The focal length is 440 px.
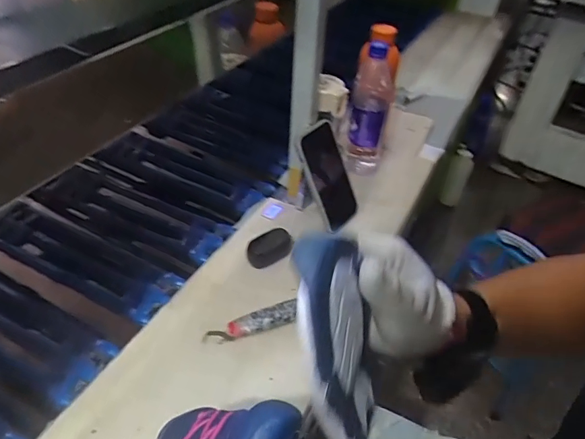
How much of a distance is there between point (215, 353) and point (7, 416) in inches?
10.21

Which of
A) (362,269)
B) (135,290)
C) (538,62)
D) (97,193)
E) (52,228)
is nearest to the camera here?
(362,269)

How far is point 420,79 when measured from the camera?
1.073m

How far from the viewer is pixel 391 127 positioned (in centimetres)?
88.2

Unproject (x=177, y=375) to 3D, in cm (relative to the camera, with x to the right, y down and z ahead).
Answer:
(-13.1, 17.8, 50.8)

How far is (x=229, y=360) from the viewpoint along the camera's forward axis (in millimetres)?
527

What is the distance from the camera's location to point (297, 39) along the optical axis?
59.8 centimetres

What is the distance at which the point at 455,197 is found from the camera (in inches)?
73.98

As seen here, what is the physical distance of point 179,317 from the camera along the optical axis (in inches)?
21.94

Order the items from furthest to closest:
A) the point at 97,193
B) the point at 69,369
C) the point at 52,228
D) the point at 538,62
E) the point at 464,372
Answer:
the point at 538,62, the point at 97,193, the point at 52,228, the point at 69,369, the point at 464,372

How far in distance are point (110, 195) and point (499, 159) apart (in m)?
1.747

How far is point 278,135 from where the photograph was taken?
943mm

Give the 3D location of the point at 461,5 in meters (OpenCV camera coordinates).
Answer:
(0.644, -0.814, 1.686)

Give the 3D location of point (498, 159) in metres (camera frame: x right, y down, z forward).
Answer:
(0.952, -0.277, 2.031)

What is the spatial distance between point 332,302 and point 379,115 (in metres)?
0.547

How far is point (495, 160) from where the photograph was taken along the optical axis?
6.674ft

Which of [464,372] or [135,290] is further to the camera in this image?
[135,290]

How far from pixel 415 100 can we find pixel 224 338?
764 millimetres

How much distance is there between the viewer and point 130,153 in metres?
0.911

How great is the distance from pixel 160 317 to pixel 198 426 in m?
0.245

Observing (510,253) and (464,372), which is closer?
(464,372)

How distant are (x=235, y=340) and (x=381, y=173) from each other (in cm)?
43.9
